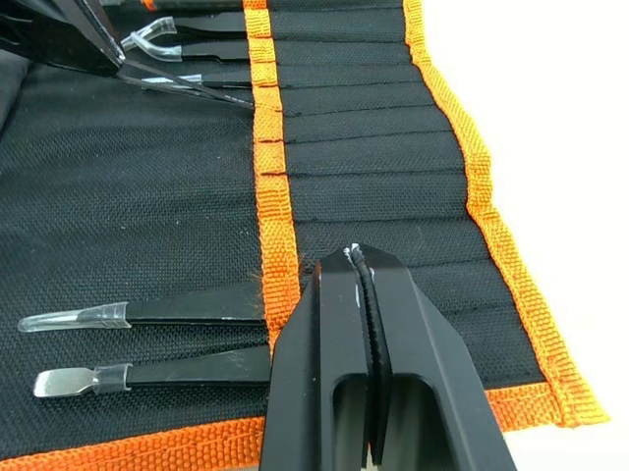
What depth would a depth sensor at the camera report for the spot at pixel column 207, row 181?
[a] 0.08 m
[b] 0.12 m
b
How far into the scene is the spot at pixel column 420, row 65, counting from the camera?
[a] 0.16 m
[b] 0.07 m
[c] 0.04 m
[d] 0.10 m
a
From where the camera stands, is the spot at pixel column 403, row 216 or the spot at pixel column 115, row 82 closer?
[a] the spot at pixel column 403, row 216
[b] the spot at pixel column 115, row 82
a
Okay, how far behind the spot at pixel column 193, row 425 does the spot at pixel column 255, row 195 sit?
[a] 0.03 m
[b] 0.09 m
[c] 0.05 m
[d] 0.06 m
a
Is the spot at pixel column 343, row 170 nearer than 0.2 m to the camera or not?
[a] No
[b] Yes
b
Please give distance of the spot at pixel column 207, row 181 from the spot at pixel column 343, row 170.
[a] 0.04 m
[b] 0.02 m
a
